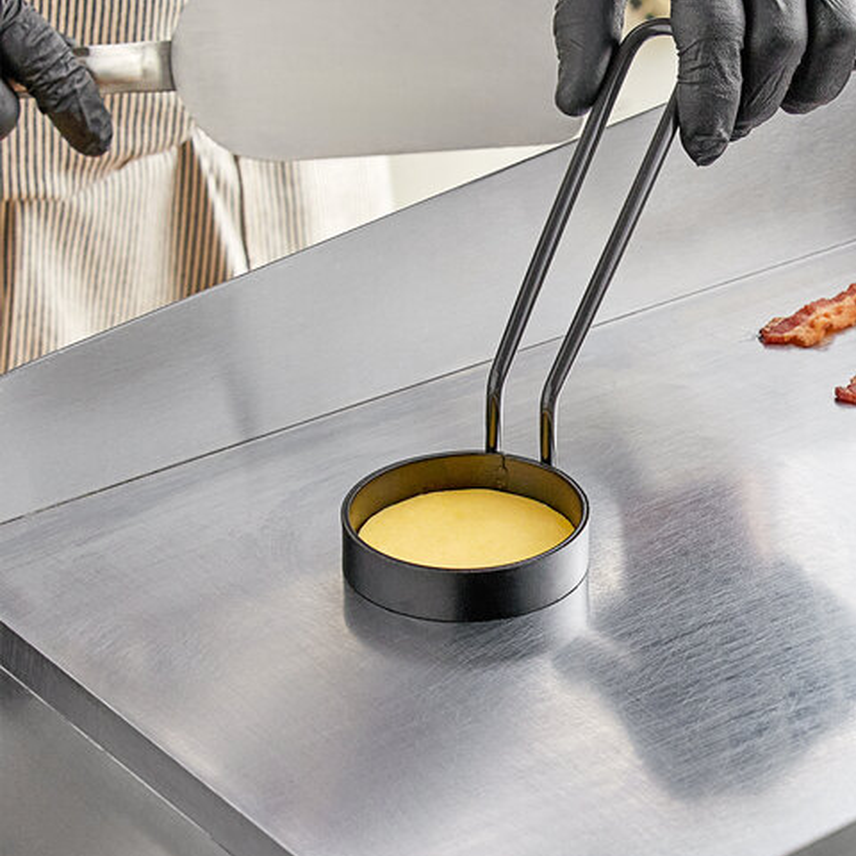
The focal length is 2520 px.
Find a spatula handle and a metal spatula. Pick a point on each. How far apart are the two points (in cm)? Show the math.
Spatula handle: at (125, 66), depth: about 96.8 cm
Metal spatula: at (362, 52), depth: about 99.9 cm
Offset in the image plane: about 8.9 cm
Depth offset = 99.9 - 96.8 = 3.1 cm
Straight-line distance = sqrt(offset in the image plane^2 + depth offset^2) = sqrt(8.9^2 + 3.1^2) = 9.4 cm
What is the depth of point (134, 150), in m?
1.193
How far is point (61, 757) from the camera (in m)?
0.769
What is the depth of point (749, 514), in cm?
85.4
